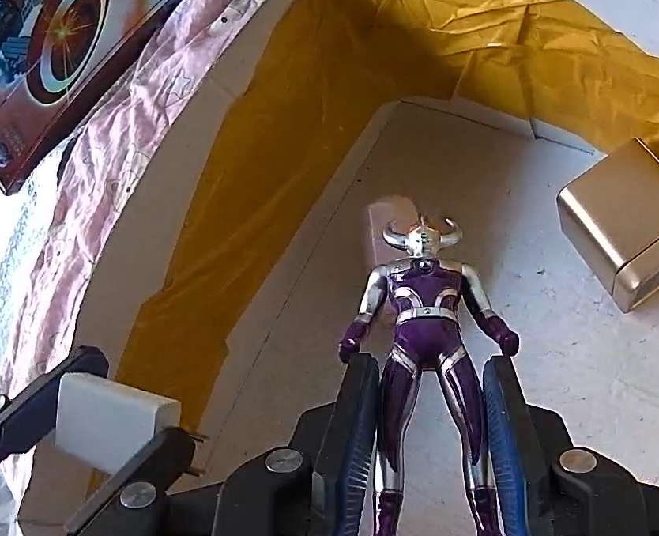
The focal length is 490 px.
Query: how far between the surface at (208, 155) and the surface at (97, 311)
Result: 84 mm or so.
Query: How much more distant from the viewpoint is the surface at (97, 311) than the surface at (80, 433)?
Result: Depth difference is 47 mm.
Query: I need to know which of the surface at (242, 479) and the surface at (208, 155) is farther from the camera.
Result: Probably the surface at (208, 155).
